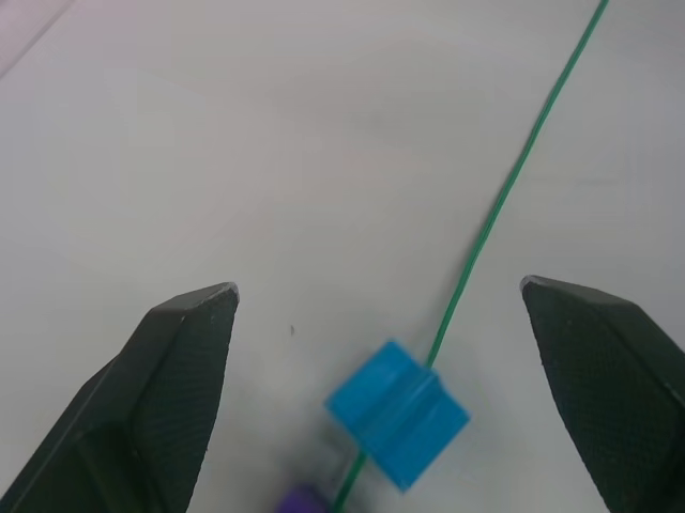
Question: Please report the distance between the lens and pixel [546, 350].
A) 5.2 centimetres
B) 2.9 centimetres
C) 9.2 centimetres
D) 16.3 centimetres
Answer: C

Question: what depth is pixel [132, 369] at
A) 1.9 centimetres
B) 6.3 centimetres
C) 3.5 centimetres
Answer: B

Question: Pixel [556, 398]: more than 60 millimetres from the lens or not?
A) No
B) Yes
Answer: B

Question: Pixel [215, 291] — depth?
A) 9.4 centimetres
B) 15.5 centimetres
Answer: A

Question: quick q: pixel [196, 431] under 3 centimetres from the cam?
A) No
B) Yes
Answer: A

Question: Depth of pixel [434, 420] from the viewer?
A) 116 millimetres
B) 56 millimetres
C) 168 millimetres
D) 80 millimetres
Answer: A

